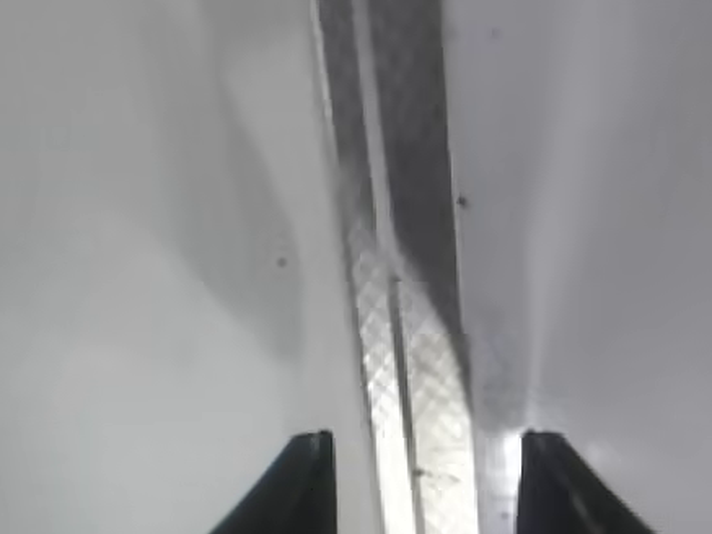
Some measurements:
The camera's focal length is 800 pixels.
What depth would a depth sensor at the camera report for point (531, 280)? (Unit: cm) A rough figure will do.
13 centimeters
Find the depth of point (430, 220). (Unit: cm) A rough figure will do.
13 centimeters
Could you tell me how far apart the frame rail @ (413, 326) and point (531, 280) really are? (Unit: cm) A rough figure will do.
2 centimeters
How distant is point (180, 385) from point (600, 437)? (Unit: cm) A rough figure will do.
8 centimeters
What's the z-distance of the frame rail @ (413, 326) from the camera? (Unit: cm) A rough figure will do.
13 centimeters
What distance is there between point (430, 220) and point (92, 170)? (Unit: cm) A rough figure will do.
5 centimeters
